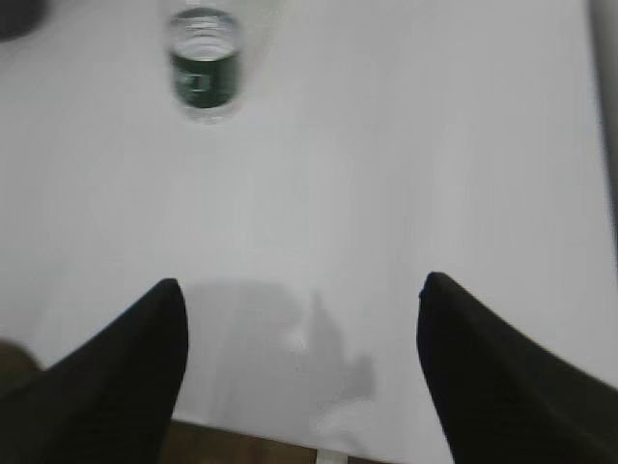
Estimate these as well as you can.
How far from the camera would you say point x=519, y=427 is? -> ~3 inches
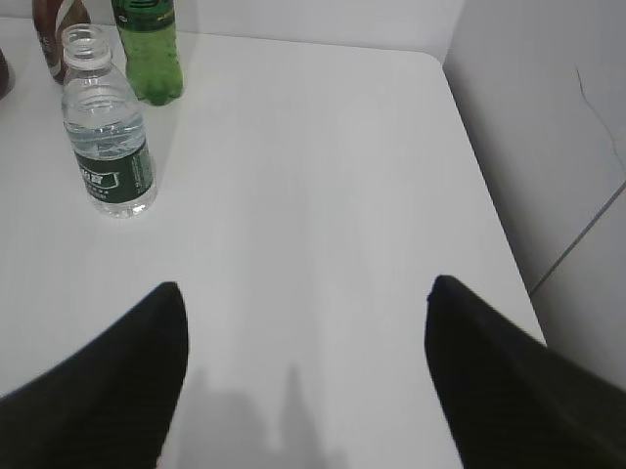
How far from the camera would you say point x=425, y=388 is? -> ~14 inches
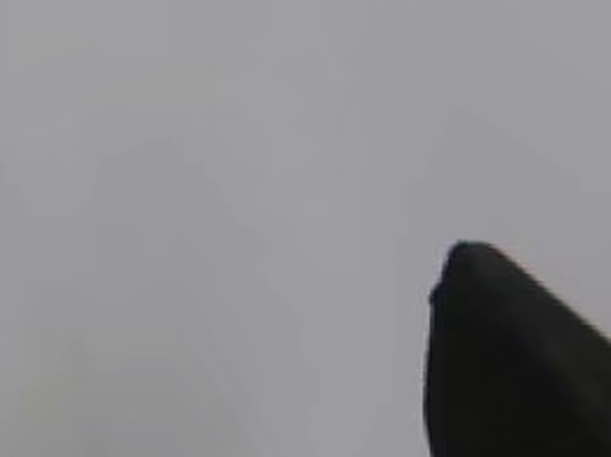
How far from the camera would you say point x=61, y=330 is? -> ~23 inches
